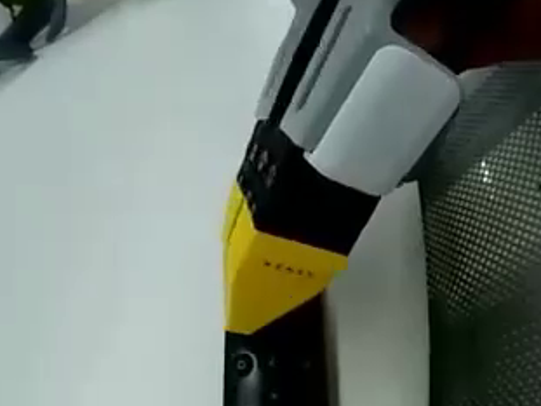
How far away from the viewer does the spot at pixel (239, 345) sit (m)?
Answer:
0.118 meters.
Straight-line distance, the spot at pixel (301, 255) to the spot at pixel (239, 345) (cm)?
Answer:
4.8 centimeters.
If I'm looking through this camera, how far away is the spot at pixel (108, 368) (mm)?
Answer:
135 millimeters.
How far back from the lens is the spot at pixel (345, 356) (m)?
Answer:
0.136 meters.
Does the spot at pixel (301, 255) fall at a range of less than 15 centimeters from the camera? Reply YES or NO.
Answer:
YES.
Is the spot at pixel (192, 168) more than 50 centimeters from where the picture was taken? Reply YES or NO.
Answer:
NO.
